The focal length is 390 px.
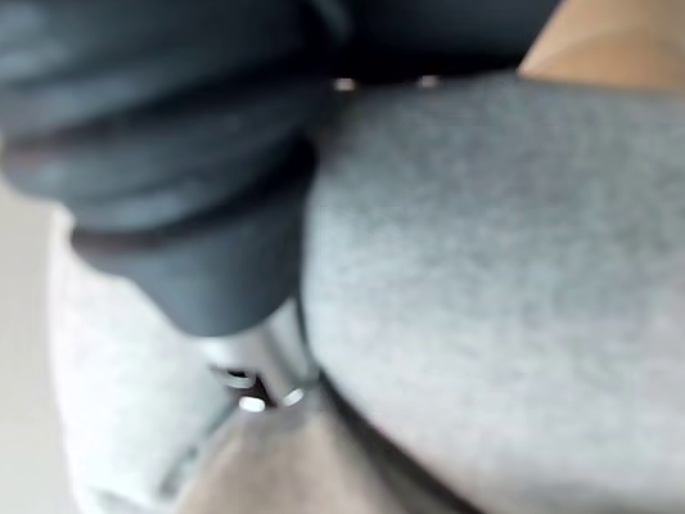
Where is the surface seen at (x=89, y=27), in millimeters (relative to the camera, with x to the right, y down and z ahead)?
(-28, -25, 42)

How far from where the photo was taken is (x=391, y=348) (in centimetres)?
6.9

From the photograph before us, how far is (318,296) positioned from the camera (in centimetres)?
7.1

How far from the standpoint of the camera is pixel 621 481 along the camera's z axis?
0.066 metres

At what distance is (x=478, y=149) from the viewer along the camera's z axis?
67 mm

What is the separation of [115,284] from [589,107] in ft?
0.300

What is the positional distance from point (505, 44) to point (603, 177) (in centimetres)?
2.8

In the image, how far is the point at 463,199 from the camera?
67 millimetres

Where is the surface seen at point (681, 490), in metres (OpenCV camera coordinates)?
(0.056, 0.038, 0.065)

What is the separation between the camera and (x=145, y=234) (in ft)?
0.178

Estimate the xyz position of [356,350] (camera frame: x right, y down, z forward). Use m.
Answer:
(0.003, 0.017, 0.071)

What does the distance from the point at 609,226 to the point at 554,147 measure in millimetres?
15

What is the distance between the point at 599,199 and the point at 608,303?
0.016 metres

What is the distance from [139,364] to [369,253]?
54 millimetres

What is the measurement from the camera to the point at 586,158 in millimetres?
65

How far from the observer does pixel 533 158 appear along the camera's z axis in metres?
0.066

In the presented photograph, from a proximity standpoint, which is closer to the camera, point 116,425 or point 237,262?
point 237,262

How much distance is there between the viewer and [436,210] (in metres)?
0.068

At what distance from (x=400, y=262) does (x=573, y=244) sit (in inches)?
1.06
